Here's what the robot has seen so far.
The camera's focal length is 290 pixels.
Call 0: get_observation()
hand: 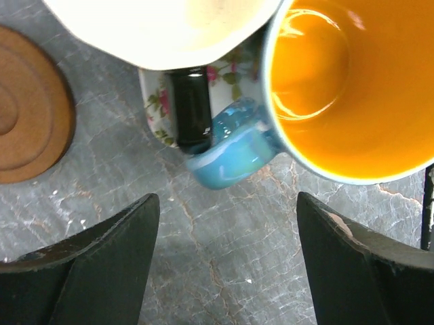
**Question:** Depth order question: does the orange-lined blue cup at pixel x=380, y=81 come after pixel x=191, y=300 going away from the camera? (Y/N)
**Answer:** N.

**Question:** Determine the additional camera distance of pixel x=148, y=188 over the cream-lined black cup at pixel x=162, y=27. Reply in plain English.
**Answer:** Seen from the camera, pixel x=148, y=188 lies further off than the cream-lined black cup at pixel x=162, y=27 by about 14.0 centimetres.

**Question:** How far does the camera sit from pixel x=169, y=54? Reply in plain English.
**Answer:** In this image, the depth of pixel x=169, y=54 is roughly 9.6 centimetres.

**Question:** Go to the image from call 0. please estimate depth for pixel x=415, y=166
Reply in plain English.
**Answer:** The photo places pixel x=415, y=166 at a depth of 10.6 centimetres.

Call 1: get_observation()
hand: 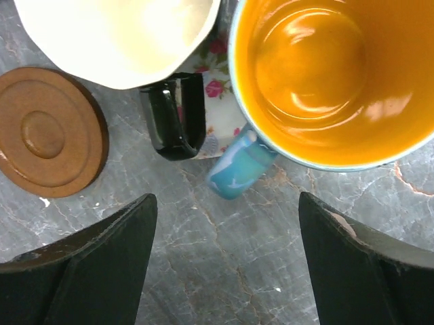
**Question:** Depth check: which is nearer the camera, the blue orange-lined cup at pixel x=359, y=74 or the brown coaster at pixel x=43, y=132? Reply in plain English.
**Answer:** In the depth comparison of the blue orange-lined cup at pixel x=359, y=74 and the brown coaster at pixel x=43, y=132, the closer one is the blue orange-lined cup.

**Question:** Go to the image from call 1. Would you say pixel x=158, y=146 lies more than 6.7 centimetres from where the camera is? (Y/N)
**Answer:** Y.

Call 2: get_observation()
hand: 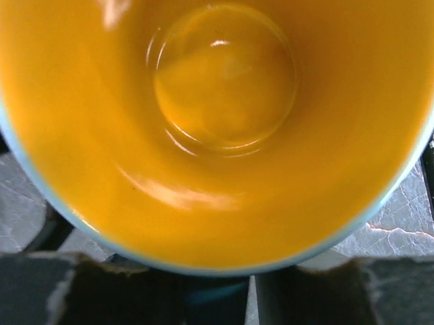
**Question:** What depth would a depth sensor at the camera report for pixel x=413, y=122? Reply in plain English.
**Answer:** The distance from the camera to pixel x=413, y=122 comes out to 6.1 centimetres.

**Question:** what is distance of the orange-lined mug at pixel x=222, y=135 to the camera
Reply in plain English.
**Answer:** The range from the camera to the orange-lined mug at pixel x=222, y=135 is 14.4 centimetres.

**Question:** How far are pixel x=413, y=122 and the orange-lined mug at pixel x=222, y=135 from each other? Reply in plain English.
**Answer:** The straight-line distance between pixel x=413, y=122 and the orange-lined mug at pixel x=222, y=135 is 9.2 centimetres.

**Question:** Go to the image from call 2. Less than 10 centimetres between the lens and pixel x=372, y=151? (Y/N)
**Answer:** Y.

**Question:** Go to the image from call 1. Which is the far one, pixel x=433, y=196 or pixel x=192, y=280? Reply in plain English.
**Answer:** Depth comparison of pixel x=433, y=196 and pixel x=192, y=280: the farther is pixel x=192, y=280.

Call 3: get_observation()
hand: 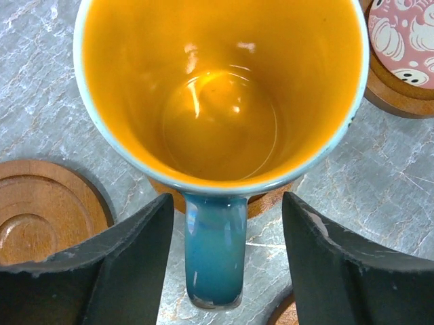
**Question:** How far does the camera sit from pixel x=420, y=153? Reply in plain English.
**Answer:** Relative to the camera, pixel x=420, y=153 sits at a depth of 20.3 centimetres.

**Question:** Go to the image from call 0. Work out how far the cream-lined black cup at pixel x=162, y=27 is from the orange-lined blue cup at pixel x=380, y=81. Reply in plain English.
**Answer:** From the cream-lined black cup at pixel x=162, y=27 to the orange-lined blue cup at pixel x=380, y=81 it is 11.7 centimetres.

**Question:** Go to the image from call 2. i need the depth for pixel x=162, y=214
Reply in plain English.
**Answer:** The distance between the lens and pixel x=162, y=214 is 7.4 centimetres.

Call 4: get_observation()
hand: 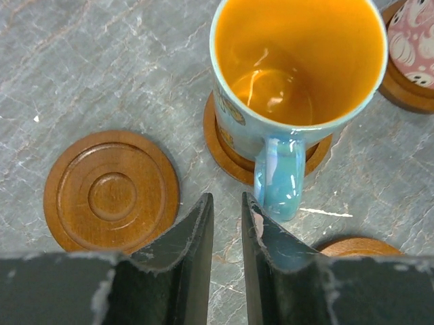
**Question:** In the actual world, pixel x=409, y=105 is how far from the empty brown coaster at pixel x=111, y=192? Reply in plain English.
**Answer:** The segment joining pixel x=409, y=105 and the empty brown coaster at pixel x=111, y=192 has a length of 26.5 centimetres.

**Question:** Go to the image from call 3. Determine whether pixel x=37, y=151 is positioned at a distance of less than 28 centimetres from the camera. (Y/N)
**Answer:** Y.

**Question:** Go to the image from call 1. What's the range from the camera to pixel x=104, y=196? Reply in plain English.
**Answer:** The camera is separated from pixel x=104, y=196 by 26.5 centimetres.

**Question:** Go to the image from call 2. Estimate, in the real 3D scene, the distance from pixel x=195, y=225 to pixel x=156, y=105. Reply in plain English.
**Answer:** From pixel x=195, y=225 to pixel x=156, y=105 it is 7.8 centimetres.

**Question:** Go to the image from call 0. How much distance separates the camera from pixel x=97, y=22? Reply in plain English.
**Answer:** The photo places pixel x=97, y=22 at a depth of 9.3 centimetres.

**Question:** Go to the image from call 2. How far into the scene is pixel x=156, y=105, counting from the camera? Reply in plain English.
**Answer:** From the lens, pixel x=156, y=105 is about 13.5 centimetres away.

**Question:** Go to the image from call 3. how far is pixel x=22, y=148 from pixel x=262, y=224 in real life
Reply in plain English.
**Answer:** Between pixel x=262, y=224 and pixel x=22, y=148, the distance is 17.1 centimetres.

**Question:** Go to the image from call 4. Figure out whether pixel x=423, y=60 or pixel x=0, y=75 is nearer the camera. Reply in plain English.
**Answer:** Looking at pixel x=0, y=75 and pixel x=423, y=60, the camera sits closer to pixel x=423, y=60.

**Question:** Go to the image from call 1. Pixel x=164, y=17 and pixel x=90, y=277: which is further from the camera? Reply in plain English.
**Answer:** Measured from the camera, the farther of pixel x=164, y=17 and pixel x=90, y=277 is pixel x=164, y=17.

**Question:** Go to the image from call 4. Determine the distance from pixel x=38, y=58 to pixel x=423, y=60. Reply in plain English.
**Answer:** A straight line from pixel x=38, y=58 to pixel x=423, y=60 would be 32.5 centimetres long.

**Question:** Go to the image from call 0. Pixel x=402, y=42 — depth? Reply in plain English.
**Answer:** Looking through the camera, pixel x=402, y=42 is about 13.4 centimetres away.

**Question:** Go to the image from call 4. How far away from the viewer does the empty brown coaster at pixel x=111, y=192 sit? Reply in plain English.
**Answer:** The photo places the empty brown coaster at pixel x=111, y=192 at a depth of 24.8 centimetres.

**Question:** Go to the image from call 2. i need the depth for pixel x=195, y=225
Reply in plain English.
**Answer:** The estimated depth of pixel x=195, y=225 from the camera is 7.3 centimetres.

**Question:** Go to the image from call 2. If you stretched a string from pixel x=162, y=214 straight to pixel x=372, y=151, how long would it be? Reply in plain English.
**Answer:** The Euclidean distance from pixel x=162, y=214 to pixel x=372, y=151 measures 5.3 centimetres.

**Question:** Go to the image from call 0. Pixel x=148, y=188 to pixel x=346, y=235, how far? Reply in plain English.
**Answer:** Straight-line distance, pixel x=148, y=188 to pixel x=346, y=235: 17.2 centimetres.

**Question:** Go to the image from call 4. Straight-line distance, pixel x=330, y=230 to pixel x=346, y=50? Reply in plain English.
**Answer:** A straight line from pixel x=330, y=230 to pixel x=346, y=50 would be 14.8 centimetres long.

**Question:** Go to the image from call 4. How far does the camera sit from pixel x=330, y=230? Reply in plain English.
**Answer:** Pixel x=330, y=230 is at a depth of 24.1 centimetres.

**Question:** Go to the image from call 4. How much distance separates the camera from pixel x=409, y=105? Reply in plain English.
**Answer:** The range from the camera to pixel x=409, y=105 is 24.5 centimetres.

